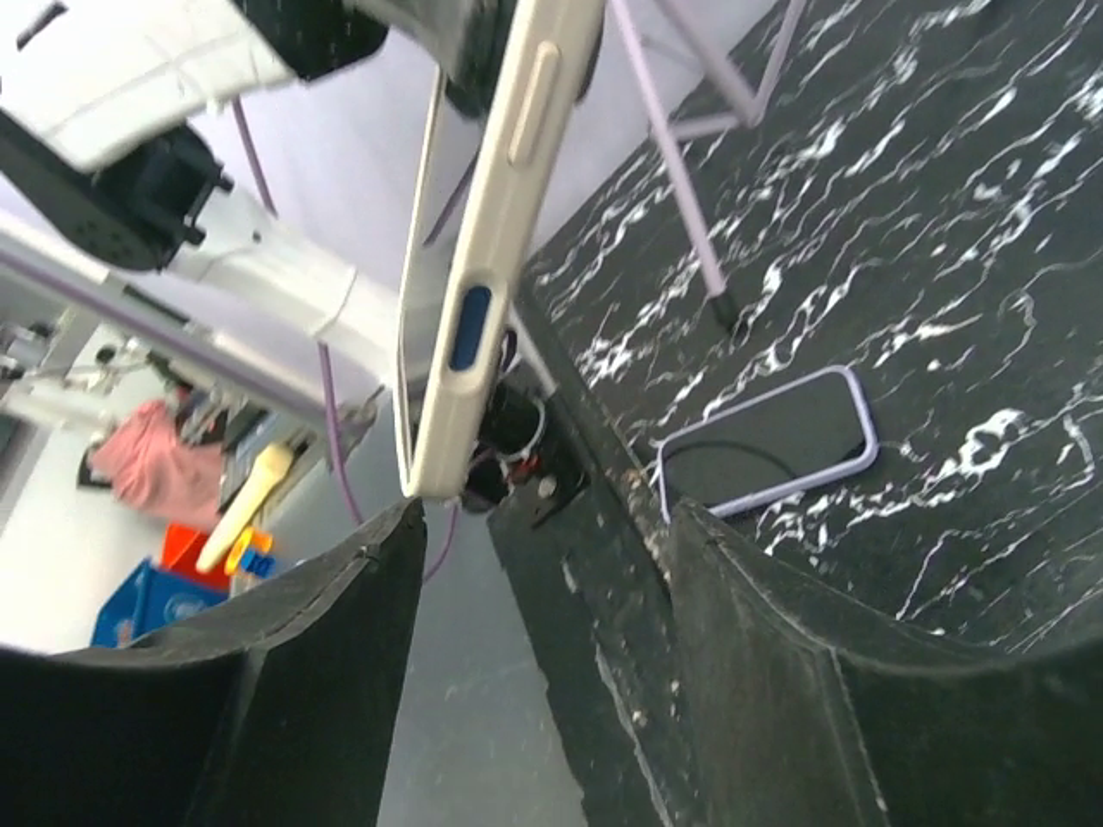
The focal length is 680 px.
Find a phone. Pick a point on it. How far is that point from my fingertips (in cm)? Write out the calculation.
Where the fingertips would meet: pixel (545, 510), depth ≈ 14.9 cm
Phone: pixel (798, 438), depth ≈ 45.0 cm
Forward = object depth - fingertip depth = 45.0 - 14.9 = 30.1 cm
Right of the fingertips ≈ 16.6 cm
Down from the fingertips ≈ -0.8 cm
Total distance = √(forward² + right² + down²) = √(30.1² + 16.6² + (-0.8)²) = 34.4 cm
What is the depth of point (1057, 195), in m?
0.411
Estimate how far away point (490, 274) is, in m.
0.116
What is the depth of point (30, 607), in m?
2.203
